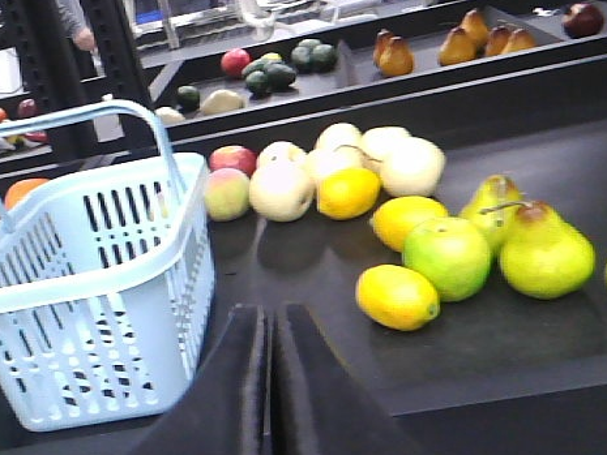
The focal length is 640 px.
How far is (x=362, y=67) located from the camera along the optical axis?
5.236ft

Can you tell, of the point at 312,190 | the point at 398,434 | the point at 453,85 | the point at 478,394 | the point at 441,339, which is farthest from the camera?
the point at 453,85

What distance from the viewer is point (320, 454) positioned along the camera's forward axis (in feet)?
0.24

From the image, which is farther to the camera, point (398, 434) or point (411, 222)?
point (411, 222)

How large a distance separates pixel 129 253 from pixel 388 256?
0.30 m

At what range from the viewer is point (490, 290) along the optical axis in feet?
2.07

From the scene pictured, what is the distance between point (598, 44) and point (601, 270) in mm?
647

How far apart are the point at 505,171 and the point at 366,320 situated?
1.196ft

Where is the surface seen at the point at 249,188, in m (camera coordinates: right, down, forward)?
(-0.072, -0.052, 0.854)

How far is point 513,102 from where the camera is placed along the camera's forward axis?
3.449 feet

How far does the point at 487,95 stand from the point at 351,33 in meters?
0.82

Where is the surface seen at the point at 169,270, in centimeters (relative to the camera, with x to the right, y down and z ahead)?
(-10.9, 3.5, 51.9)

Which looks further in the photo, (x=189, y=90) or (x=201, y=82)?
(x=201, y=82)

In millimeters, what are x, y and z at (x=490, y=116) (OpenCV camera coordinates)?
(300, -180, 1062)

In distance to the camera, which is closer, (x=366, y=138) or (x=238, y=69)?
(x=366, y=138)

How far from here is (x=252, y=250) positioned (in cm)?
80.4

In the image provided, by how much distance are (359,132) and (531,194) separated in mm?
275

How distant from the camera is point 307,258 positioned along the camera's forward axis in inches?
29.93

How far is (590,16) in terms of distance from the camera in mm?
1344

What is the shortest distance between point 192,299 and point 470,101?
643 millimetres

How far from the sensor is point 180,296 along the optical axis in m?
0.55

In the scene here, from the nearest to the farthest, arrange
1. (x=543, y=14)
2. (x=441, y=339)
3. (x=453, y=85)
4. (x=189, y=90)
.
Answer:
1. (x=441, y=339)
2. (x=453, y=85)
3. (x=189, y=90)
4. (x=543, y=14)

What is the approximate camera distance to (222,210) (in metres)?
0.88
